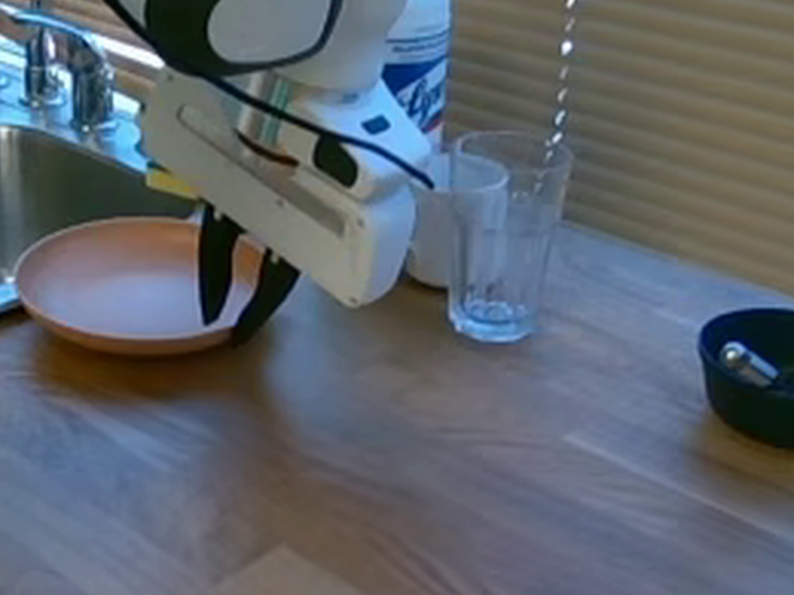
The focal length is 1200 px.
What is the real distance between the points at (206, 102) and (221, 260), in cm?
10.8
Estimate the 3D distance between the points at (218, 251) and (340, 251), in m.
0.112
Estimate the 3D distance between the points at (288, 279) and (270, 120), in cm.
12.2
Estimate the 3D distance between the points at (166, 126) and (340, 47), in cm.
16.3
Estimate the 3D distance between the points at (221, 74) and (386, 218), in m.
0.138
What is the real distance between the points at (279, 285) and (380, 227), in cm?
10.6
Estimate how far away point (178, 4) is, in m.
0.565
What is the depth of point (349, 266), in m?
0.715
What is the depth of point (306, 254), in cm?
73.4
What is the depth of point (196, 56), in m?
0.585
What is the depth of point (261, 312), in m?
0.793
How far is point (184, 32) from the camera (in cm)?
57.4
